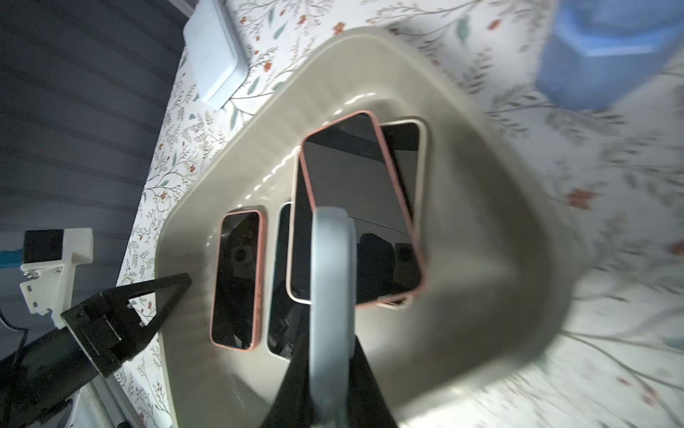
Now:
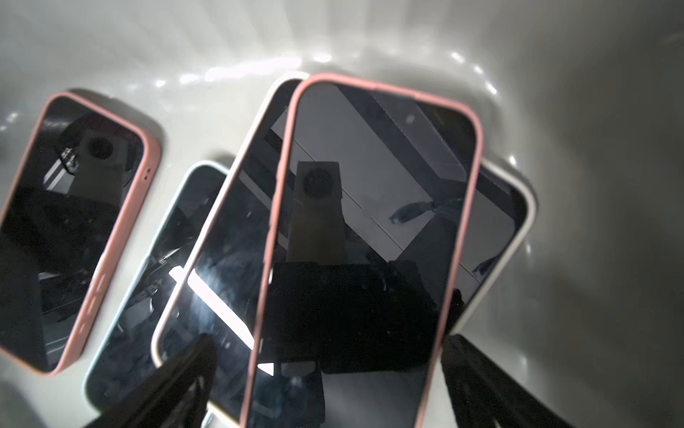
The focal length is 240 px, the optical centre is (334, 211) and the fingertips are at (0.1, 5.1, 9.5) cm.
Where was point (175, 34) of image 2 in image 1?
[257, 162]
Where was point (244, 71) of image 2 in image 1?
[286, 160]
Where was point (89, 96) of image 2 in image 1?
[234, 210]
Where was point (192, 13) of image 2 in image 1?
[258, 149]
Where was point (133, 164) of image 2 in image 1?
[257, 227]
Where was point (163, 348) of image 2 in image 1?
[293, 290]
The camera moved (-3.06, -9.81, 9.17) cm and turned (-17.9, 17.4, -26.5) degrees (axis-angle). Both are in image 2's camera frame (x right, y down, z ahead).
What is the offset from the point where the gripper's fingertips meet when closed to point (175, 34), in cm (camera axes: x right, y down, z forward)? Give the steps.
Match in image 1: (257, 162)
Lens distortion: small, but non-square pixels can throw off triangulation
Depth ≈ 12.0 cm
Right of the camera ≈ -7.9 cm
Down from the camera ≈ -8.3 cm
Offset = (right, down, depth) − fingertips = (-7.9, -8.3, 12.0) − (0.1, 5.1, 9.5) = (-8.0, -13.4, 2.5) cm
Between the fingers? no
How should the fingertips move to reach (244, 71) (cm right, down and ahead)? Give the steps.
Match in image 1: (286, 160)
Lens distortion: small
Without the rotation = (286, 160) rotated by (17.9, -17.4, 26.5) degrees = (248, 23)
Parallax in y = 23 − 71 = -48 px
Pixels from centre = 23 − 211 = -188 px
Depth = (focal length × move down − pixels from centre × move ahead) ÷ parallax = (240 × (-9.81) − (-188) × 9.17) ÷ (-48) = (-2354.4 − (-1723.96)) ÷ (-48) = -630.44 ÷ (-48) = 13.1 cm
Right of the camera ≈ -4.9 cm
Down from the camera ≈ -7.1 cm
Offset = (right, down, depth) − fingertips = (-4.9, -7.1, 13.1) − (0.1, 5.1, 9.5) = (-5.0, -12.2, 3.6) cm
Between the fingers? no
